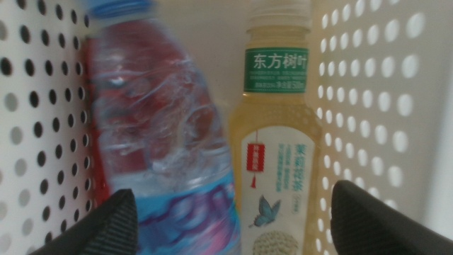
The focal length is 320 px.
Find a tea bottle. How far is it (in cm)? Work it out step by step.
Location: (275, 148)
Edge pixels: (229, 127), (320, 127)
Size in pixels = 320 - 229 = 91 px
Actual size ≈ 5.4 cm
Depth = focal length * actual size / size in pixels = 320 * 5.4 / 91 = 19.0 cm
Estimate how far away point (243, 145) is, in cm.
18.6
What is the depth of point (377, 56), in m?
0.17
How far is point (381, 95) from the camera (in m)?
0.17
